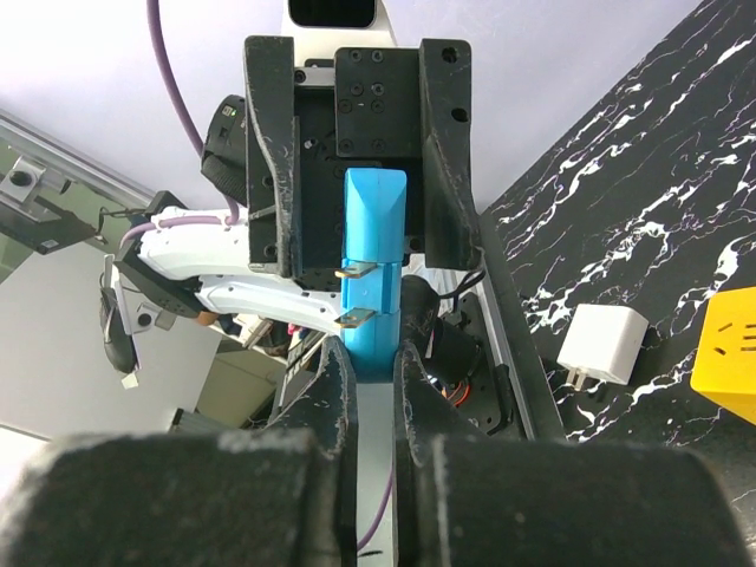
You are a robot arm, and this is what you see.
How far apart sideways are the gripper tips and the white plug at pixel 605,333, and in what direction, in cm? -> Right 18 cm
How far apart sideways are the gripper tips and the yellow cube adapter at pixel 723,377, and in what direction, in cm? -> Right 17 cm
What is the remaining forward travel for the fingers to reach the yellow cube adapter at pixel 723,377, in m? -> 0.03 m
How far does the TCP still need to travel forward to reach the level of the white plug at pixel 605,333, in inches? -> 5 in
